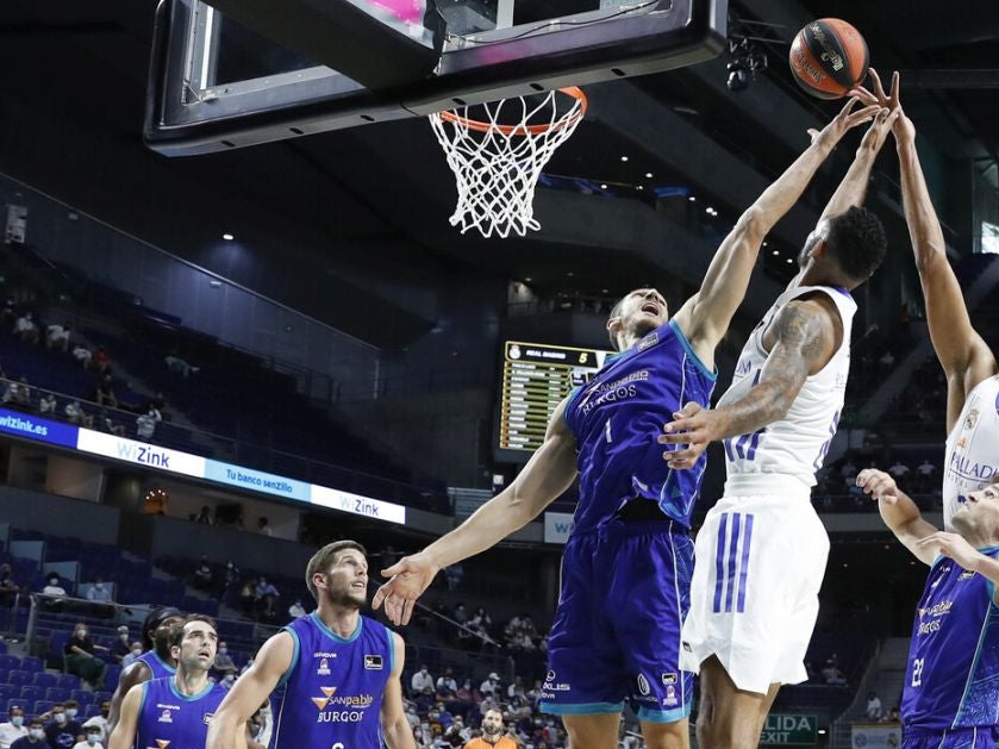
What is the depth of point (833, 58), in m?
4.801
